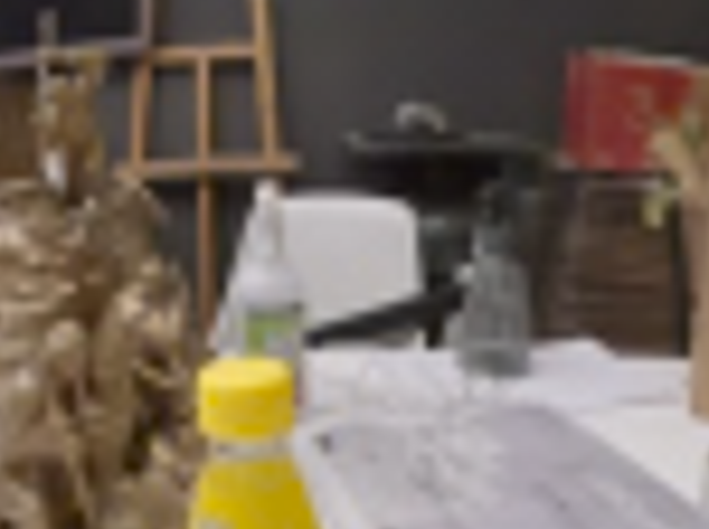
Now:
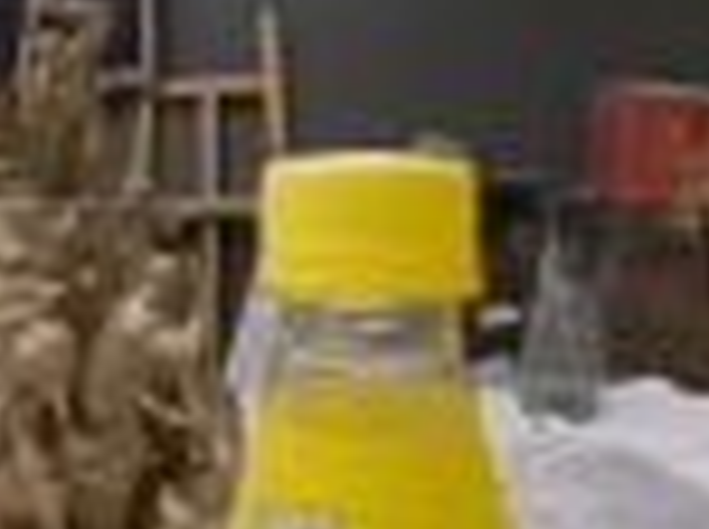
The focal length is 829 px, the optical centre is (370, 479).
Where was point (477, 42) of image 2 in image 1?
[459, 9]
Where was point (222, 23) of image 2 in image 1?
out of view
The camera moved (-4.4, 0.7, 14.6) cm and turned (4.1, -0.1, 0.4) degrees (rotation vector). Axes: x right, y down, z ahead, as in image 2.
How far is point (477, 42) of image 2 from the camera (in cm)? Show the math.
Match in image 1: (459, 9)
Lens distortion: too large to triangulate
Estimated depth: about 205.8 cm
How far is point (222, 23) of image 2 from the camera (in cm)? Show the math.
Match in image 1: out of view, so can't triangulate
Estimated depth: about 201.4 cm
